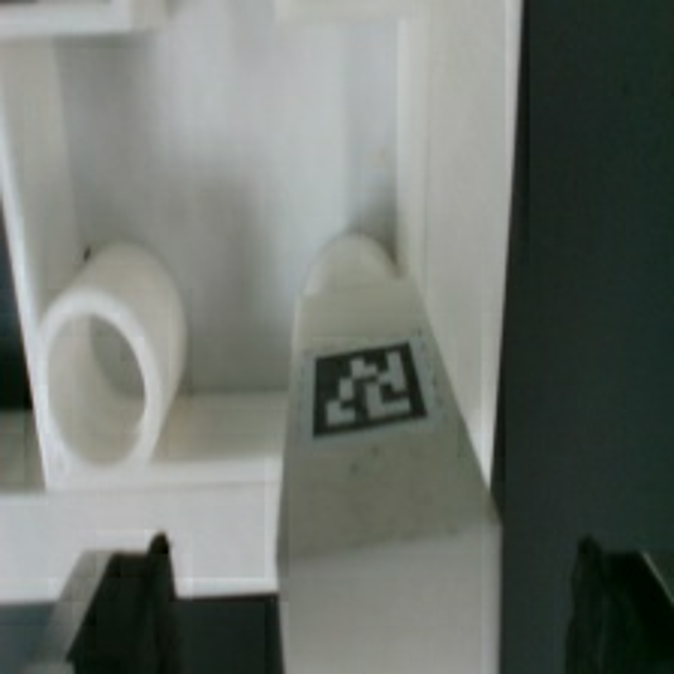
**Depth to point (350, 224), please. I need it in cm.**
Depth: 14.6 centimeters.

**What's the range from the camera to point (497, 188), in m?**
0.117 meters, roughly.

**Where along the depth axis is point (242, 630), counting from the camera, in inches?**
The depth is 6.9 inches.

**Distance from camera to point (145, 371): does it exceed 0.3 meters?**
No.

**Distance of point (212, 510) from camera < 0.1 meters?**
No.

